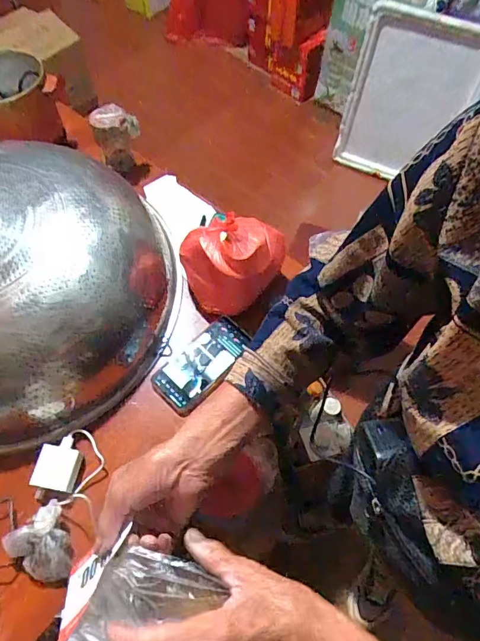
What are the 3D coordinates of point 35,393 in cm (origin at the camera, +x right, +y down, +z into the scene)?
(-28.3, 10.2, 63.2)

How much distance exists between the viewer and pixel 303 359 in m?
0.413

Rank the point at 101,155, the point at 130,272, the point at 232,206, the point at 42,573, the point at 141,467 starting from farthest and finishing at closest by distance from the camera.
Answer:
the point at 232,206
the point at 101,155
the point at 130,272
the point at 42,573
the point at 141,467

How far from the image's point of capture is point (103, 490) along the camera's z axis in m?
0.644

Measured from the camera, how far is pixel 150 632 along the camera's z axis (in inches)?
11.16

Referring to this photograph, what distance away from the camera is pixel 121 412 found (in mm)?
698

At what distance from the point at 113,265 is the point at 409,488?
530 mm

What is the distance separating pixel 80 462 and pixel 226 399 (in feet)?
1.181

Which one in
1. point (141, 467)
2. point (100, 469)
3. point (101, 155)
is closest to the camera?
point (141, 467)

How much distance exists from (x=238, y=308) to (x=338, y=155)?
1.391 meters

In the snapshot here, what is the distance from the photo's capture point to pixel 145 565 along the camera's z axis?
340 mm

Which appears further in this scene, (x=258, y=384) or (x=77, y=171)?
(x=77, y=171)

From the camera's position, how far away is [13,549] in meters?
0.589

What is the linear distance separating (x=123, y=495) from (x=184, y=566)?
0.072 metres

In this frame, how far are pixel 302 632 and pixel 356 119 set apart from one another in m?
1.843

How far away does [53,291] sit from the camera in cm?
62.2

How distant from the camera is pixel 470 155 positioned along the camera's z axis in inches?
9.28

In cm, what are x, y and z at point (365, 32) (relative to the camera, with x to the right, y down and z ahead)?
(48.2, -110.2, 174.3)

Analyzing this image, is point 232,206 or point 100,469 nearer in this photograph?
point 100,469

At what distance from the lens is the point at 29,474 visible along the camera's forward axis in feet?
2.136

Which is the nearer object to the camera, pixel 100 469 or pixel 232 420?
pixel 232 420

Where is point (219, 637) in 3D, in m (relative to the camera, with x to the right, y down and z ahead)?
(-0.013, 0.197, 0.282)

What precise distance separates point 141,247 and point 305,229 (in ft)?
2.047
